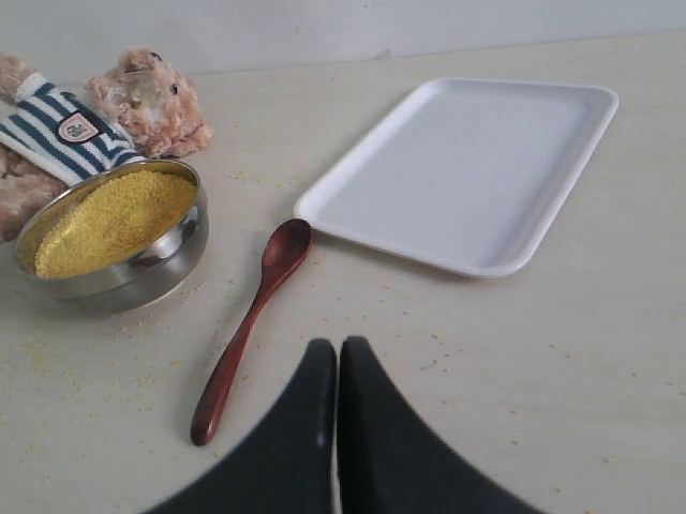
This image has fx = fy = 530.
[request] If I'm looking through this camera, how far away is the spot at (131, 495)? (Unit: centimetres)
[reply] Depth: 28.8cm.
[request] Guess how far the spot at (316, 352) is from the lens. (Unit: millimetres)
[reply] The spot at (316, 352) sits about 107mm away.
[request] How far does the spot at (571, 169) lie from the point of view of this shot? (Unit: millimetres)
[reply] Looks like 404mm.
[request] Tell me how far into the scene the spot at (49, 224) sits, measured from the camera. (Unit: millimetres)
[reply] Looks like 416mm.
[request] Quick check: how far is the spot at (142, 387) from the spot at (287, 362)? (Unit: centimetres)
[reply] Best guess: 9.8cm.
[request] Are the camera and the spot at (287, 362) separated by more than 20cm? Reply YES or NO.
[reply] YES
